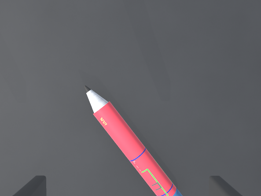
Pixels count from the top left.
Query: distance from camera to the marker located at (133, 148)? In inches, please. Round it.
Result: 7
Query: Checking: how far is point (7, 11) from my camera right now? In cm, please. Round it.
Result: 18
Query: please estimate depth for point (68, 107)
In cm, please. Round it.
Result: 19
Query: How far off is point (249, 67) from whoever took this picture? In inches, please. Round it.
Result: 7
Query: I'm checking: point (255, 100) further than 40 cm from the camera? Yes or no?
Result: No
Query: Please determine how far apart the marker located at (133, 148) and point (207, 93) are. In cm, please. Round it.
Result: 7
